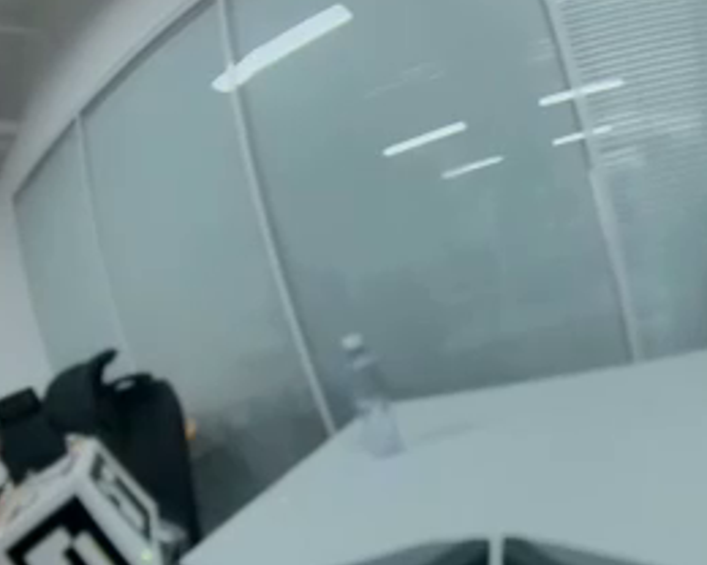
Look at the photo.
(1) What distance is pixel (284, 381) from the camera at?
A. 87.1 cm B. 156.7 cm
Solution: B
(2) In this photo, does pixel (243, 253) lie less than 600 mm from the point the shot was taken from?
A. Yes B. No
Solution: B
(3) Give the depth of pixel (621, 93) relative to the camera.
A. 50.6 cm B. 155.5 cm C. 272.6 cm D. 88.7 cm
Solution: D
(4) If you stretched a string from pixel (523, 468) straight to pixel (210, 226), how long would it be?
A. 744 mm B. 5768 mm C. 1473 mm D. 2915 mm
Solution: C
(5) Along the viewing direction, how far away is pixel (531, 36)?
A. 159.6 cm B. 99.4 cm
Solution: B
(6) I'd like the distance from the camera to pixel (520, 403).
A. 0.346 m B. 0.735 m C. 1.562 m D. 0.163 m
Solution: B
